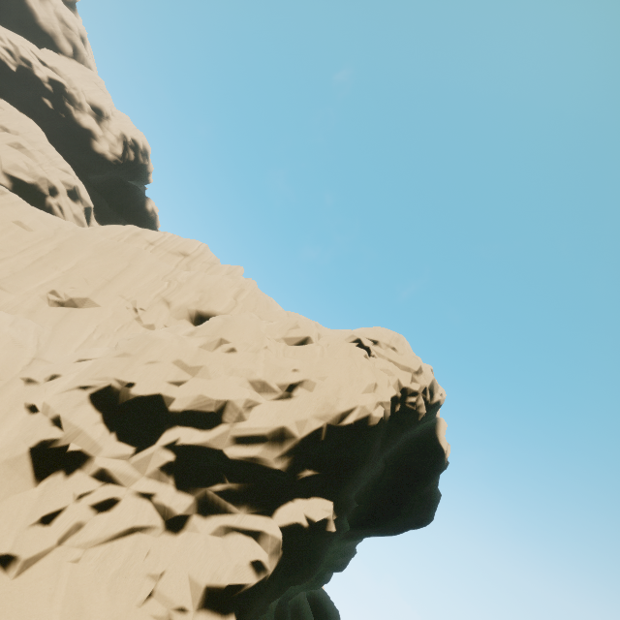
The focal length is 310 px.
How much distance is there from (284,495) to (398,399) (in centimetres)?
747

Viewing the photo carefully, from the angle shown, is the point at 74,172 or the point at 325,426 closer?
the point at 325,426

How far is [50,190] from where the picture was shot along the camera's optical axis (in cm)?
5525

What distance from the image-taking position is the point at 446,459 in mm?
20203

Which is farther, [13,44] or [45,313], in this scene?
[13,44]

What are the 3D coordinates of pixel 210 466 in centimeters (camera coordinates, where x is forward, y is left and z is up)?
(1152, 369, -582)

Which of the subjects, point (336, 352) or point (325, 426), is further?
point (336, 352)

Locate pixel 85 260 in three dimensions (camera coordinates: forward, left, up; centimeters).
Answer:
(2103, 1521, 338)

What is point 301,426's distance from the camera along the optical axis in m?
12.1

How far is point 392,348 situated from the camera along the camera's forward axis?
18.4 meters

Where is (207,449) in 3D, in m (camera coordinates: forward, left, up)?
(11.34, 3.74, -5.09)

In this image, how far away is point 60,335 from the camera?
50.7ft

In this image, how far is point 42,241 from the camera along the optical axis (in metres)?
19.7

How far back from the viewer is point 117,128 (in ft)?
258

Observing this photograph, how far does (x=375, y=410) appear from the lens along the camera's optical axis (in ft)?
42.6

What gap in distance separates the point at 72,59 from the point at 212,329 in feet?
329

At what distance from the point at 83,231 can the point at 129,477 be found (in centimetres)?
2241

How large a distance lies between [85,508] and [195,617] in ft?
15.8

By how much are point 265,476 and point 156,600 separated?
450 centimetres

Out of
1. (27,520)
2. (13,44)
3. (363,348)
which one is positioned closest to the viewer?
(27,520)

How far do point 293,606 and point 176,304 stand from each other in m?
27.4

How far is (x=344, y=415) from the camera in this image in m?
12.5

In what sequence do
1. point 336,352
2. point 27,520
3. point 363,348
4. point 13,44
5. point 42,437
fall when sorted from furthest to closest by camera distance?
point 13,44, point 363,348, point 336,352, point 42,437, point 27,520
